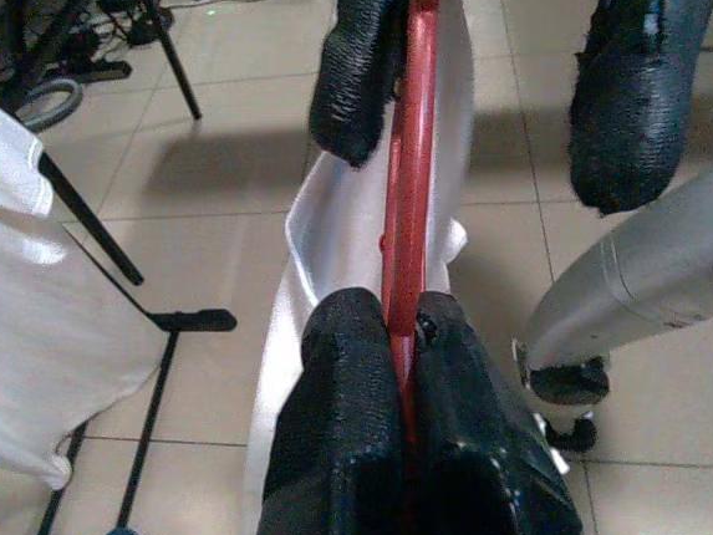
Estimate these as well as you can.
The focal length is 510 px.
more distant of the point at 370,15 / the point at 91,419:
point at 91,419
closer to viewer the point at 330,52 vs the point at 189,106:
point at 330,52
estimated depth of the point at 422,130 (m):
0.079
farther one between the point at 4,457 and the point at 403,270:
point at 4,457
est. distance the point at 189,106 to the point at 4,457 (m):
0.974
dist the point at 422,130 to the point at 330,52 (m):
0.032
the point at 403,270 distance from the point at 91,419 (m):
1.094
